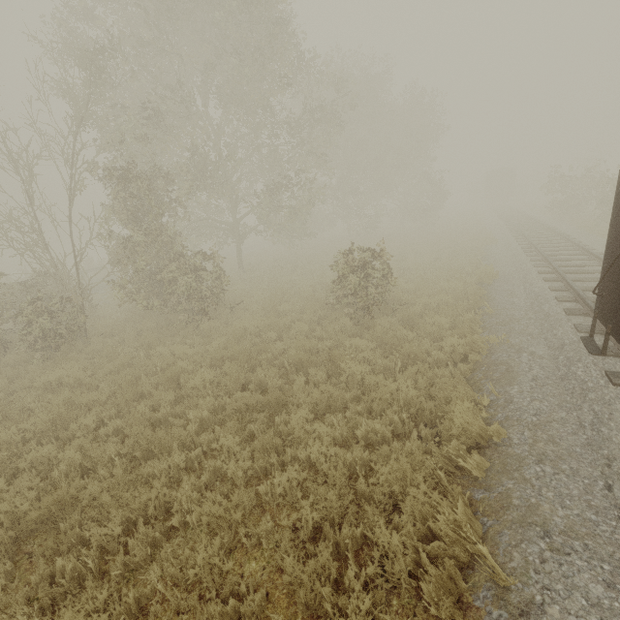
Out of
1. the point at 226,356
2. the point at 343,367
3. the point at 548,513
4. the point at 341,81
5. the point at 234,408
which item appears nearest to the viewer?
the point at 548,513

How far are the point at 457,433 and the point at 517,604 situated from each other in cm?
197

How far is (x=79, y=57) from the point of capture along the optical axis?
10.2m

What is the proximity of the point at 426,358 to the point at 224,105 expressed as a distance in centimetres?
1375

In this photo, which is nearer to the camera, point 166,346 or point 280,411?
point 280,411

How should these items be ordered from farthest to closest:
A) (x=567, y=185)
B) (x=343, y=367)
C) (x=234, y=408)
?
1. (x=567, y=185)
2. (x=343, y=367)
3. (x=234, y=408)

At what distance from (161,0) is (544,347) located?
1848 centimetres

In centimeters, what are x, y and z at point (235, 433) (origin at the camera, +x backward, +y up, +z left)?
(-533, -212, 127)

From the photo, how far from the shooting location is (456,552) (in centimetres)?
321

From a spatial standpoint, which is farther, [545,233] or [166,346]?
[545,233]

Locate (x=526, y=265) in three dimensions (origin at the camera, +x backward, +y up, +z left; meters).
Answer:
(-12.09, 1.72, -8.44)

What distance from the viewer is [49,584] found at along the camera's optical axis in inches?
142

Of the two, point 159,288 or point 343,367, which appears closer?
point 343,367

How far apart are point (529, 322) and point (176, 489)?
830 centimetres

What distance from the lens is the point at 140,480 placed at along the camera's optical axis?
181 inches

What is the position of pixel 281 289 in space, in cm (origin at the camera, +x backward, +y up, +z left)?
(-1316, 88, 121)

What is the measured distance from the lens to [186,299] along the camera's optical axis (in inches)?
446

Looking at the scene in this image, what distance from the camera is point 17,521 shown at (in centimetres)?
457

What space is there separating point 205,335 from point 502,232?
2057 centimetres

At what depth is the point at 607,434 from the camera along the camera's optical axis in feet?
13.1

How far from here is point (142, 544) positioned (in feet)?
12.5

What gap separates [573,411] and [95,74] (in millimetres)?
16045

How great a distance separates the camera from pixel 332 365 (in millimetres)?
6984
